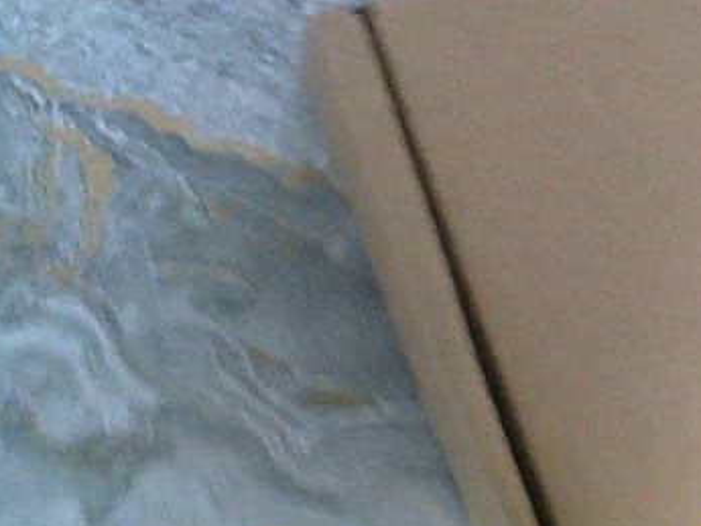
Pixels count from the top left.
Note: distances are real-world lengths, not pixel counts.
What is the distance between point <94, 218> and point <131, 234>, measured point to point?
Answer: 6 millimetres.
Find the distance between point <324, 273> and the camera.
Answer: 140 millimetres.
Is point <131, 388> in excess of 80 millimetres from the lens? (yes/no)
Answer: Yes.
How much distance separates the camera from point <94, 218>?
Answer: 136 millimetres.
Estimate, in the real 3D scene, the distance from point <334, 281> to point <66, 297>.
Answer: 43 millimetres.
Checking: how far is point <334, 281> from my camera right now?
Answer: 140 millimetres.
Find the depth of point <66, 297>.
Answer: 135 millimetres.
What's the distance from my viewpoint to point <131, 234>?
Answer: 136 millimetres.
